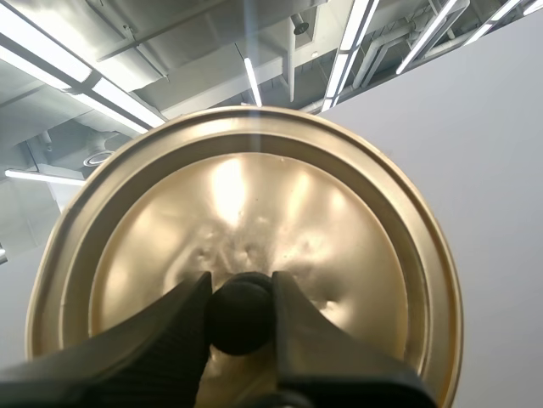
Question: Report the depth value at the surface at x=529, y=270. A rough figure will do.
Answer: 41 centimeters

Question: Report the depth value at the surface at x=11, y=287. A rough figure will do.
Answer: 45 centimeters

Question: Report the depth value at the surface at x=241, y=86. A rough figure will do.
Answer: 329 centimeters

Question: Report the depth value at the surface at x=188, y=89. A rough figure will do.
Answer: 307 centimeters

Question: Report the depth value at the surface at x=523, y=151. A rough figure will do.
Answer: 44 centimeters

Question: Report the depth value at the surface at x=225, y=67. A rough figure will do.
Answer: 292 centimeters

